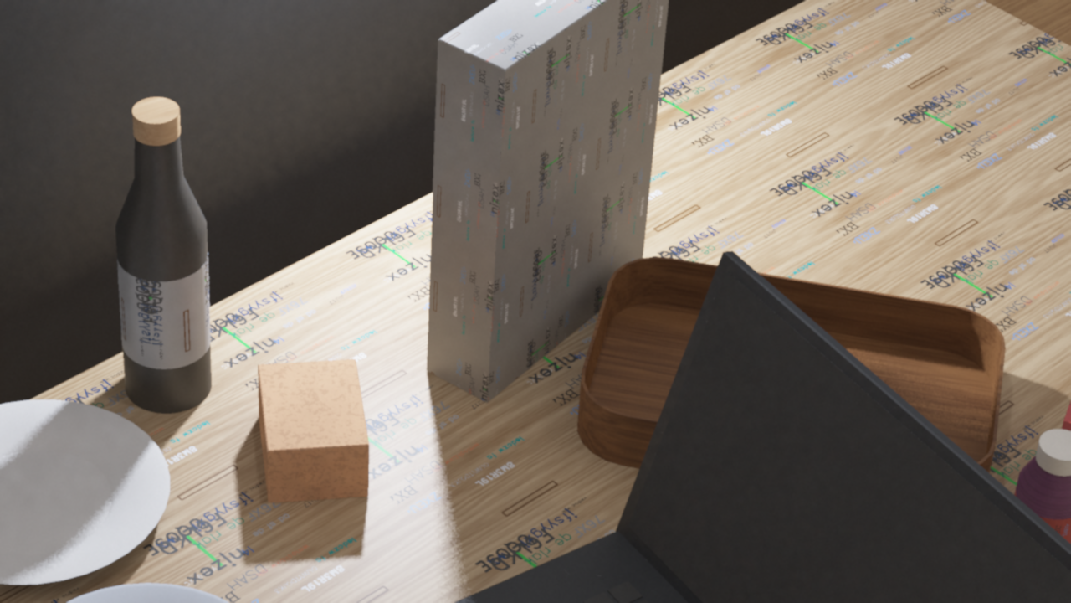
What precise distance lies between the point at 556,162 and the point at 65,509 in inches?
15.65

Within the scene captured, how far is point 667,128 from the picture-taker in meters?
2.082

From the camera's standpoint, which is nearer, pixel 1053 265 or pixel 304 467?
pixel 304 467

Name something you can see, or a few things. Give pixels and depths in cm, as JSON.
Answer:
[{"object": "box", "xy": [536, 177], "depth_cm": 172.8}]

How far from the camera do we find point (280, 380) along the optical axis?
174.3 cm

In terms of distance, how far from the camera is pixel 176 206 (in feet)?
5.543

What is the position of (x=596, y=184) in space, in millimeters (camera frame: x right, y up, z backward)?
(43, 81, -1805)

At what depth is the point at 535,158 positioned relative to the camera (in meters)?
1.715

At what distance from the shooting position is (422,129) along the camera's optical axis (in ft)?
6.774

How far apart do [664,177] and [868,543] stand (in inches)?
22.41

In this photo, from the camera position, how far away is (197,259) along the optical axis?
5.625 feet

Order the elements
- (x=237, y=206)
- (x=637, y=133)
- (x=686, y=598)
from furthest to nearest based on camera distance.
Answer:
(x=237, y=206) → (x=637, y=133) → (x=686, y=598)

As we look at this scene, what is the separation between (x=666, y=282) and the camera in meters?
1.887

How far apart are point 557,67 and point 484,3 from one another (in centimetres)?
36.7

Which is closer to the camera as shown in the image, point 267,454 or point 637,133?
point 267,454

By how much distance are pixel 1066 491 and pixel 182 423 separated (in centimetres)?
59.3

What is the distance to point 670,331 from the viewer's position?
73.84 inches

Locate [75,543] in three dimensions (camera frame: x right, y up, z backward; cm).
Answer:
(-29.6, -15.6, -167.2)
